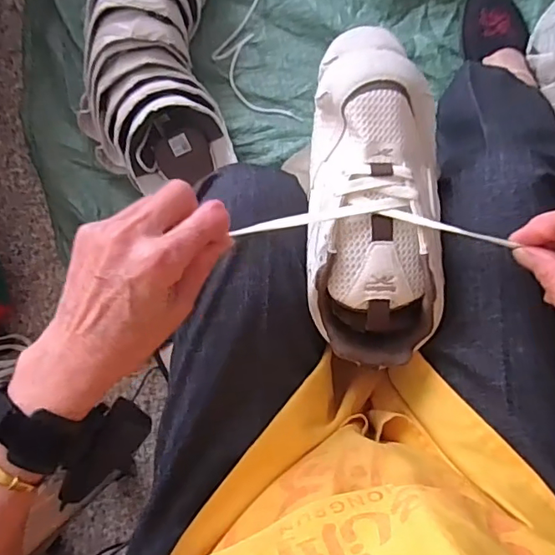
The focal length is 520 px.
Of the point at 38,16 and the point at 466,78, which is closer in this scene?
the point at 466,78

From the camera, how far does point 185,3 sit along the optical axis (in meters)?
0.750

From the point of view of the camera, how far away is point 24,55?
840mm

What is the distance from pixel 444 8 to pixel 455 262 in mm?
552

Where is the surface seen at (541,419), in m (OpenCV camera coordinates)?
(0.184, 0.101, 0.369)

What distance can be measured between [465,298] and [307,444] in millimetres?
159

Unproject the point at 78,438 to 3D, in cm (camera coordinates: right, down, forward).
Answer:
(-12.1, 9.8, 30.1)

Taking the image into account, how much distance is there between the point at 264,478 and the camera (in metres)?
0.361

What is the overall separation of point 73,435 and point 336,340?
20.3 cm

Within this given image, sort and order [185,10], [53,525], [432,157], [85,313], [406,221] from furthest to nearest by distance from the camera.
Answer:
1. [185,10]
2. [53,525]
3. [432,157]
4. [406,221]
5. [85,313]

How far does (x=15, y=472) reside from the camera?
10.68 inches

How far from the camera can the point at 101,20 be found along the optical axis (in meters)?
0.702

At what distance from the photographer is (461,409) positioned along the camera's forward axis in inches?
15.29

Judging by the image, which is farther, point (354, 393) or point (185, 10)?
point (185, 10)

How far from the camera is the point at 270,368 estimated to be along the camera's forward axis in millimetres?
395

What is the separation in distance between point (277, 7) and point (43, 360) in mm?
691

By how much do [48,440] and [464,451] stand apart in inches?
11.02

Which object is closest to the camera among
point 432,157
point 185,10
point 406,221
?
point 406,221

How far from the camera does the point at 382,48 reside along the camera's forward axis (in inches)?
15.26

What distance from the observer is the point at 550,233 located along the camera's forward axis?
0.333 m

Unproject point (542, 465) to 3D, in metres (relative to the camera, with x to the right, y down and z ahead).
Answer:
(0.183, 0.133, 0.365)

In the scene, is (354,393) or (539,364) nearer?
(539,364)

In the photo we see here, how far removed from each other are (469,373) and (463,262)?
0.082 metres
